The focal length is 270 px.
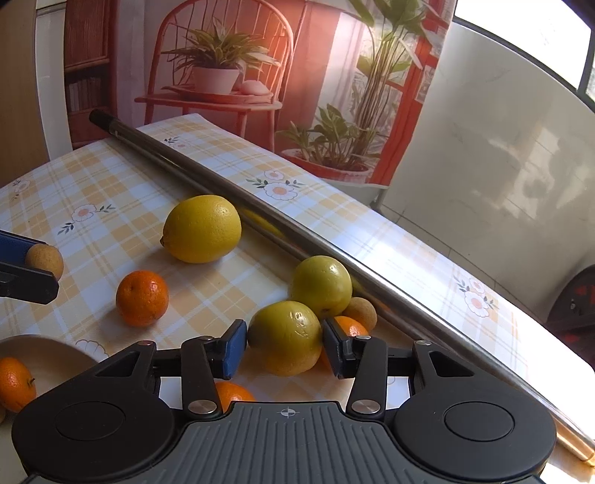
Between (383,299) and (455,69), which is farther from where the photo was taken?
(455,69)

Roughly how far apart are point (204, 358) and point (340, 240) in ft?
0.73

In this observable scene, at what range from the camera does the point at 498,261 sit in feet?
3.42

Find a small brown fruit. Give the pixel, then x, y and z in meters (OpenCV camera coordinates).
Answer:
[361, 311], at (0.055, 0.037, 0.194)

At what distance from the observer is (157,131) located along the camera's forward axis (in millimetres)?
411

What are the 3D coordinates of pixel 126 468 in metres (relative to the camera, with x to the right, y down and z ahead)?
(-0.028, 0.037, 0.032)

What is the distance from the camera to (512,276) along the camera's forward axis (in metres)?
1.01

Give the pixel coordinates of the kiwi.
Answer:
(45,260)

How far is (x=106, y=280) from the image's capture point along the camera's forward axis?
0.20m

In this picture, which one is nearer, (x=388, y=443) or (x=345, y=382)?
(x=388, y=443)

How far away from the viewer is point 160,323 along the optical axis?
18.3 cm

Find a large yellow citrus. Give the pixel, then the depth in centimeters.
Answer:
(203, 229), 19.7 centimeters

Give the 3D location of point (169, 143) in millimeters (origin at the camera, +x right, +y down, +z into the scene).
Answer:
(-179, -180, 378)

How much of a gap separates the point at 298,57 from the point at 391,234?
26.57 inches

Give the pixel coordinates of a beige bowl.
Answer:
(48, 354)

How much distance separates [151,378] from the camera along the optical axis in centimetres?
7.1

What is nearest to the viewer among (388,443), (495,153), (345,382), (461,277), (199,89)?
(388,443)

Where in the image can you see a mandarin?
[15, 384]

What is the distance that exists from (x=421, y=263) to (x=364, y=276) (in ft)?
0.38

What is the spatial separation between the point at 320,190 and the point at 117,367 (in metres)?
0.33

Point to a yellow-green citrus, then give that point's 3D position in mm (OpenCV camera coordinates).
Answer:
[286,337], at (1, 43, 151)

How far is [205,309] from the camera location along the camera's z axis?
0.20 m

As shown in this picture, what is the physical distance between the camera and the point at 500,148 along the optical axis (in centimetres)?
81.7
